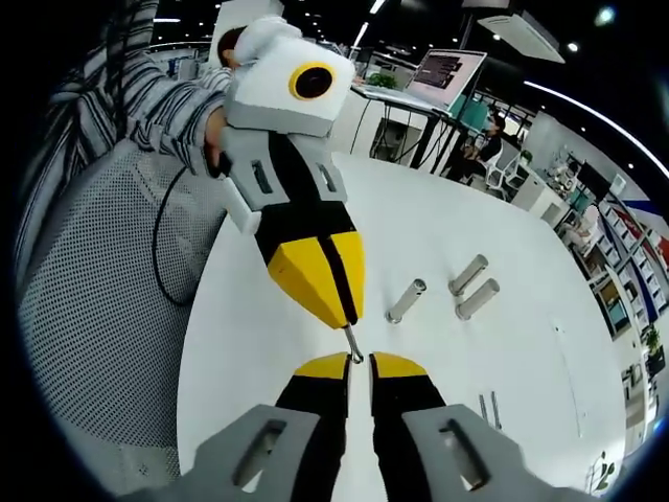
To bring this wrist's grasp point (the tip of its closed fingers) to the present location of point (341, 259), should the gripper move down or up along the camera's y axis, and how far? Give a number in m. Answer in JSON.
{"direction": "up", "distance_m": 0.060}

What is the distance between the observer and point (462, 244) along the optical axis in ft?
1.167

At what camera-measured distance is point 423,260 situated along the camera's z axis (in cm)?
30.0

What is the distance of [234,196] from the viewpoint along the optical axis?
0.094 meters

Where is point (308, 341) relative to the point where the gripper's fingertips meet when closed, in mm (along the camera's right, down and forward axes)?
(-39, 16, 63)

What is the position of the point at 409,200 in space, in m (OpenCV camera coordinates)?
(0.119, -0.107, 0.406)

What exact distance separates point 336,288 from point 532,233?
0.748m

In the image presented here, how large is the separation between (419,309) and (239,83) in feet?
0.866

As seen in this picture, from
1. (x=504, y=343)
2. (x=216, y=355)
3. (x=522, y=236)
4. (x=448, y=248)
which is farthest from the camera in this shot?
(x=522, y=236)

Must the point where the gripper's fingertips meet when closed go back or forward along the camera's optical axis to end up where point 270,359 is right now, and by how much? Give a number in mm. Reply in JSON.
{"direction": "forward", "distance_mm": 43}

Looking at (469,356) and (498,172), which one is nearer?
(469,356)

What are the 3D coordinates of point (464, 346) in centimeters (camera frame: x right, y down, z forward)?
(13.8, 10.7, 21.9)

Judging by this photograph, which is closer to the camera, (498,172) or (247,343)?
(247,343)

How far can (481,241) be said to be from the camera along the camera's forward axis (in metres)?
0.386

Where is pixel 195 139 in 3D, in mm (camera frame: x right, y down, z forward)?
(-122, -94, 129)

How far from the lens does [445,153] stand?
69.40 inches

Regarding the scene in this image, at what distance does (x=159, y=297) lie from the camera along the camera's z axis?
16.1 centimetres

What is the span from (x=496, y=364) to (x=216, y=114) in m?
0.385

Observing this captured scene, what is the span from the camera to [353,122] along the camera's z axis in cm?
166.7

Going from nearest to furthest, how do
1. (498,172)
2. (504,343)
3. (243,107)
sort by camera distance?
(243,107) < (504,343) < (498,172)

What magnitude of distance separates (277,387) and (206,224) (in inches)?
8.42

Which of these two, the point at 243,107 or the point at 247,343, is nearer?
the point at 243,107

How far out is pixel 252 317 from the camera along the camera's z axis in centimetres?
18.9

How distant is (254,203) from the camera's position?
9.5 centimetres

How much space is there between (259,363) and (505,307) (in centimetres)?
34.4

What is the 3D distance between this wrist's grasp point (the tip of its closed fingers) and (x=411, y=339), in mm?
112

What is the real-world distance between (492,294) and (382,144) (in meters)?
2.417
